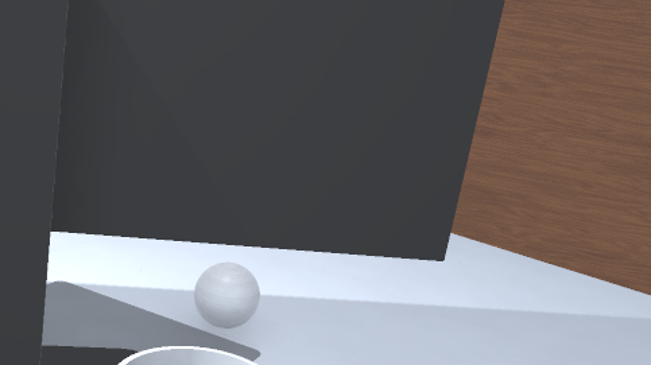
Q1. Give me the direct distance from the surface at (47,360) to the ball near (227,295). (in mm)
A1. 158

Q2. Would the surface at (59,213) be more than 600 mm from the camera in this shot? Answer yes or no.
A2. no

Q3. Tell me the distance from the viewpoint to the monitor near (166,124). (in mm)
A3. 448

Q4. Nearer to camera: the surface at (239,253), or the surface at (50,315)?
A4. surface at (50,315)

Q5. In terms of distance from the camera, does the surface at (244,189) exceed the ball near (227,295)? Answer yes or no.
A5. no

Q6. Depth order question: does the surface at (47,360) come after the surface at (27,92) going away from the camera? Answer yes or no.
A6. yes

Q7. What's the straight distance from the surface at (239,253) over to the monitor near (166,124), in mm?
A7. 432

Q8. Would you say the surface at (237,217) sits under 850 mm away from the camera? Answer yes or no.
A8. yes

